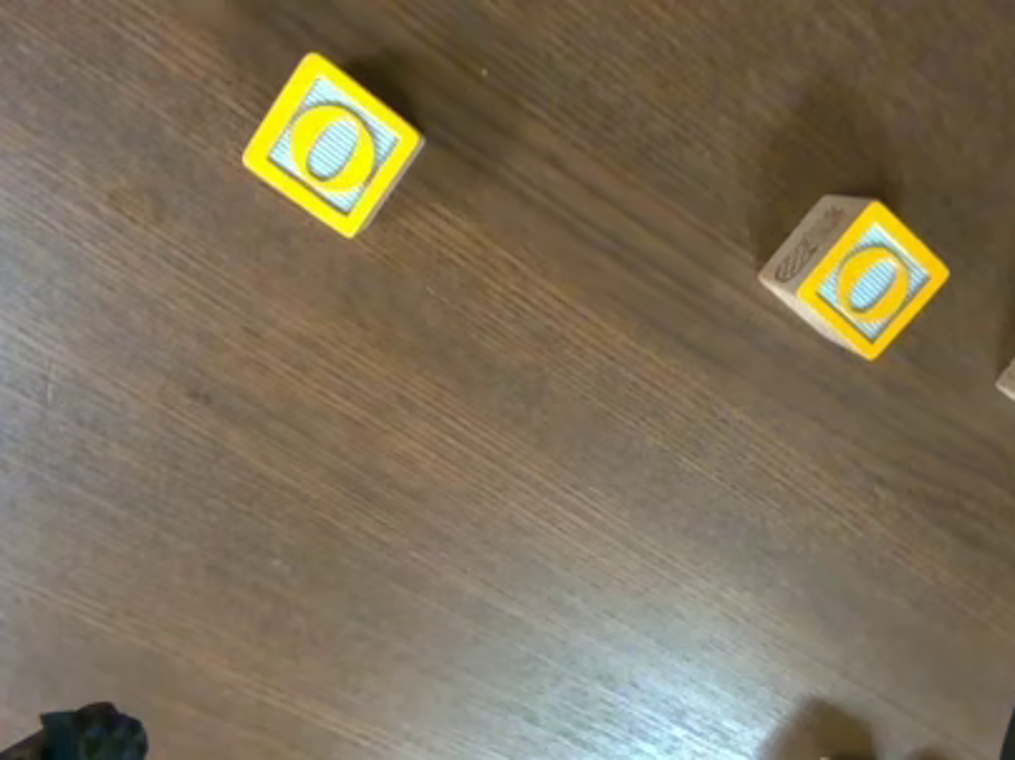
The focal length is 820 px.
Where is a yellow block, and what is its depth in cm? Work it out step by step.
Position in the image: (877, 279)
Edge pixels: (833, 327), (913, 235)
Apparent span = √((913 − 833)² + (327 − 235)²) = 122 px
Real span ≈ 3.0 cm
Depth = focal length × real span ÷ apparent span = 820 × 3.0 ÷ 122 = 20.2 cm
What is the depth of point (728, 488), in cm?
26.2
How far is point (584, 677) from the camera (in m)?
0.280
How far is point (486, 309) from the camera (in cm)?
23.7
